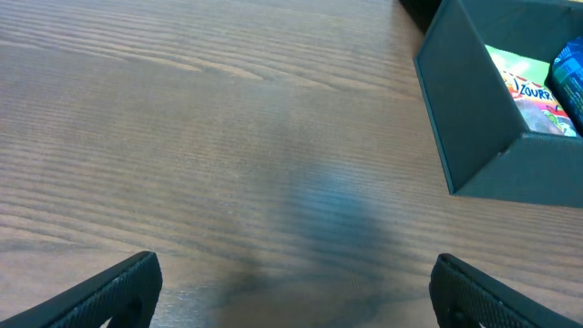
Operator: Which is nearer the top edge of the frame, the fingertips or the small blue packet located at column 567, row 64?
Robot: The small blue packet located at column 567, row 64 is closer to the top edge than the fingertips.
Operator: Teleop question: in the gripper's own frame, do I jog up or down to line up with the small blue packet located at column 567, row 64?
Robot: It's up.
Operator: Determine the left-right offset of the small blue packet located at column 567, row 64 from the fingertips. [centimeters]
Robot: Something like 28.4 centimeters right.
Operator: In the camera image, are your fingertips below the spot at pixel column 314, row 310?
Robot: No.
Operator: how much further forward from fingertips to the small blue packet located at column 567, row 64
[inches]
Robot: Approximately 9.8 inches.
